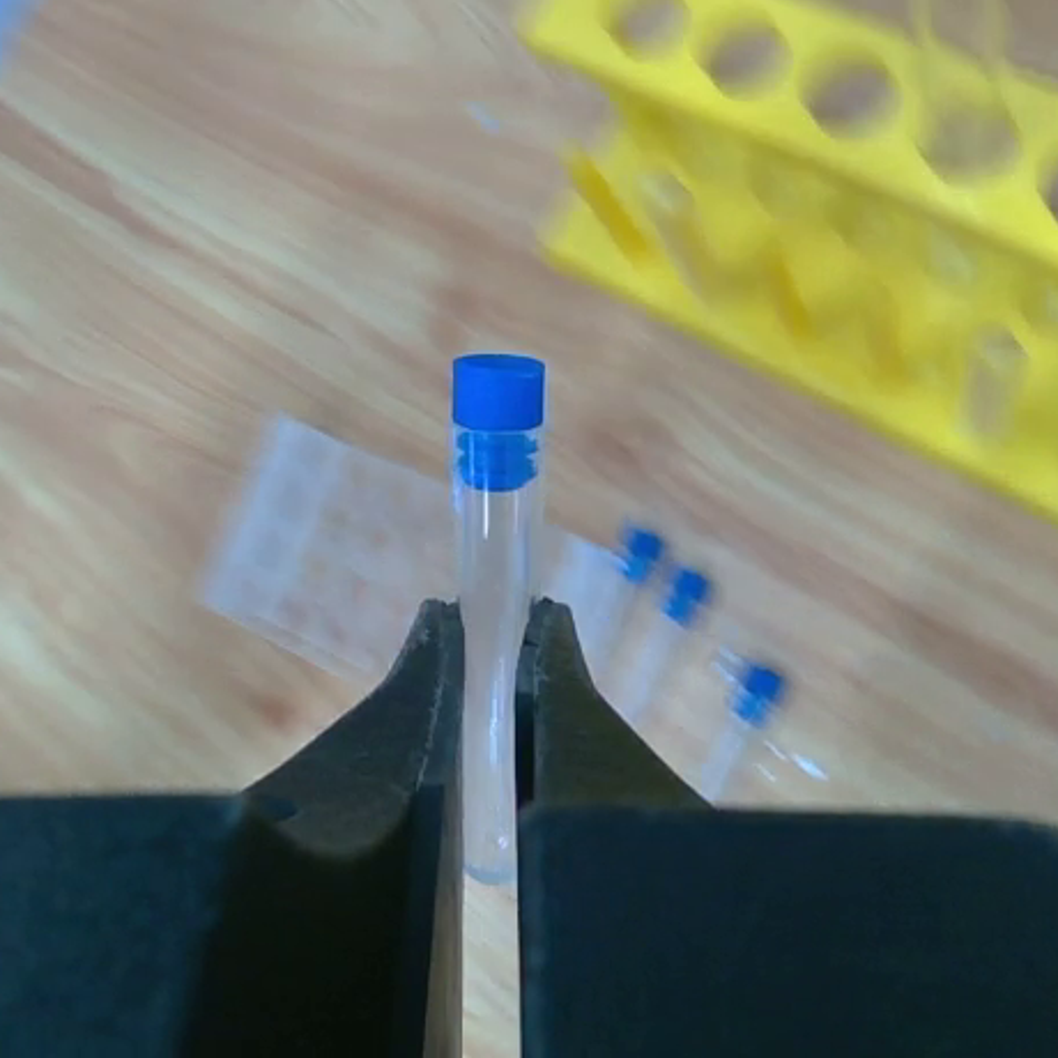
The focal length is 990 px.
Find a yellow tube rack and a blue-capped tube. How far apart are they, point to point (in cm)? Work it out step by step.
Yellow tube rack: pixel (990, 286), depth: about 30.6 cm
Blue-capped tube: pixel (495, 380), depth: about 12.9 cm
Difference across the image: about 15.3 cm
Depth difference = 30.6 - 12.9 = 17.7 cm
Total distance = sqrt(difference across the image^2 + depth difference^2) = sqrt(15.3^2 + 17.7^2) = 23.4 cm
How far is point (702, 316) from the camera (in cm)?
33.7
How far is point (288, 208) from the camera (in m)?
0.423
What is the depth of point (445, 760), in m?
0.089
